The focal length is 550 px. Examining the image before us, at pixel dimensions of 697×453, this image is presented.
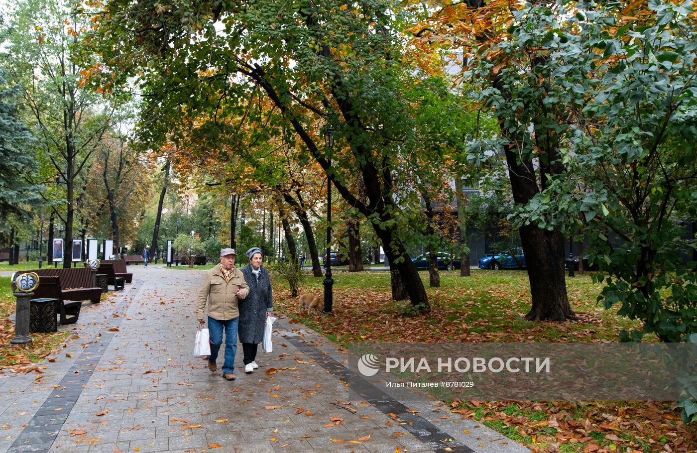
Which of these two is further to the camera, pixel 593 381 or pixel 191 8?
pixel 191 8

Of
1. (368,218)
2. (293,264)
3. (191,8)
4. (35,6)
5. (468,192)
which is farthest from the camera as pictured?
(468,192)

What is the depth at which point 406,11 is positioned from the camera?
11789mm

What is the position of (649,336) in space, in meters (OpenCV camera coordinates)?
(4.19, 1.53, 7.64)

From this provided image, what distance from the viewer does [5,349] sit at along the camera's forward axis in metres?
8.73

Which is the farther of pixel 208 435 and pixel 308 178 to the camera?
pixel 308 178

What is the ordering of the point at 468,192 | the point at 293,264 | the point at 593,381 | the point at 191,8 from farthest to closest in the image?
1. the point at 468,192
2. the point at 293,264
3. the point at 191,8
4. the point at 593,381

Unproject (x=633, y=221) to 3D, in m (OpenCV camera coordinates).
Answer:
(2.76, -0.05, 5.31)

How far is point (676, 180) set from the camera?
500 centimetres

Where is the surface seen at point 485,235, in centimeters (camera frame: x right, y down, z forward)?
(855, 54, 3425)

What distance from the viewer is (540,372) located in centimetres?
691

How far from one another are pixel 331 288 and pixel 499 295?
502 cm

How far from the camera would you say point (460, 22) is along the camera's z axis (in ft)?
28.1

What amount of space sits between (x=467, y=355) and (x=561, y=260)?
3.66m

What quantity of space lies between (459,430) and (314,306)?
8.35 meters

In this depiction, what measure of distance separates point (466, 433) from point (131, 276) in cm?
2115

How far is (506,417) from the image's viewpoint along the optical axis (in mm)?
5539

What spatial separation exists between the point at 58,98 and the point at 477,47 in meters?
21.3

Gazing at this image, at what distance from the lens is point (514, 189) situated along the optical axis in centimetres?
1040

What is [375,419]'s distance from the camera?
555 centimetres

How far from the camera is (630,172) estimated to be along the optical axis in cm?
511

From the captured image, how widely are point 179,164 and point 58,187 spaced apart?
12.1 metres

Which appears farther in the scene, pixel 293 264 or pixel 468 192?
pixel 468 192
